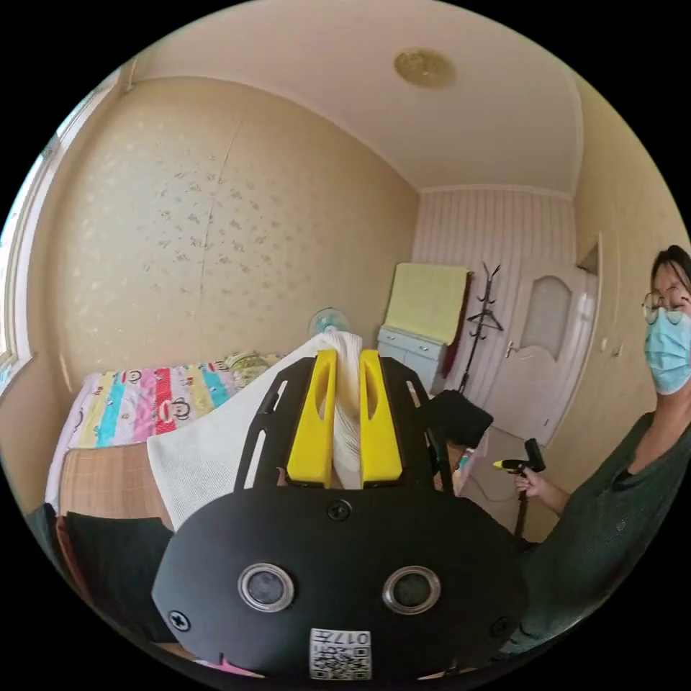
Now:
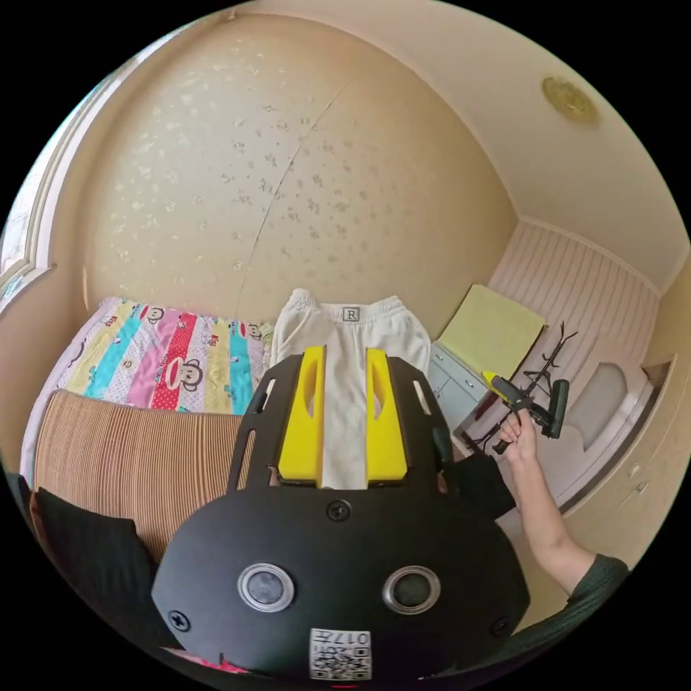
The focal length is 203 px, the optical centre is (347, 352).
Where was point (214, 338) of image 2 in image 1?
[190, 380]
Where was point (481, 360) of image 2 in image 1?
[426, 325]
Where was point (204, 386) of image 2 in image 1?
[194, 413]
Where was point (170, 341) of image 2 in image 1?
[154, 391]
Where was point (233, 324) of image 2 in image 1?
[202, 365]
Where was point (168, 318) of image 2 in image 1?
[146, 376]
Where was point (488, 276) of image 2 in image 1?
[409, 252]
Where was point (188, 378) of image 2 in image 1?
[179, 411]
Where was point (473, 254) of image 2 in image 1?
[388, 239]
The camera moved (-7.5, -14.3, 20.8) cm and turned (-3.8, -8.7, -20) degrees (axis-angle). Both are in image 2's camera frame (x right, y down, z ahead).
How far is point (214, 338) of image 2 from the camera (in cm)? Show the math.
Match in image 1: (190, 380)
Lens distortion: too large to triangulate
Estimated depth: about 94.5 cm
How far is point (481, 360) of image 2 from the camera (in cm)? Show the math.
Match in image 1: (426, 325)
Lens distortion: too large to triangulate
Estimated depth: about 178.9 cm
